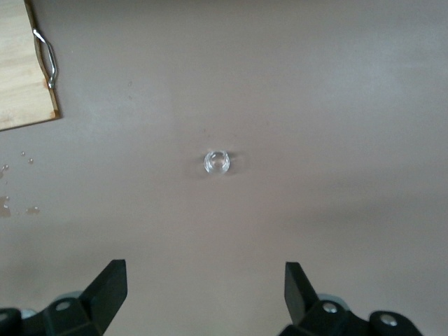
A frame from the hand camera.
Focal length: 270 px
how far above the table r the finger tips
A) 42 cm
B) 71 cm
A
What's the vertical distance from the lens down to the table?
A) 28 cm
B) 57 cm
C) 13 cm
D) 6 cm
B
